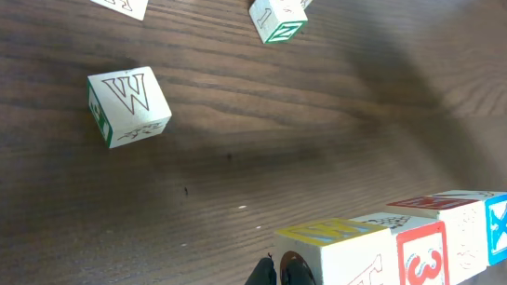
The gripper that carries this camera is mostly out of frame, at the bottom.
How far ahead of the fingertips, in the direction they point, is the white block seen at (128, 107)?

About 7.5 cm

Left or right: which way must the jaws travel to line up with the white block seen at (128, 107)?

Left

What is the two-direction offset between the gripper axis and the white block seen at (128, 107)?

7.4 cm left, then 3.4 cm up

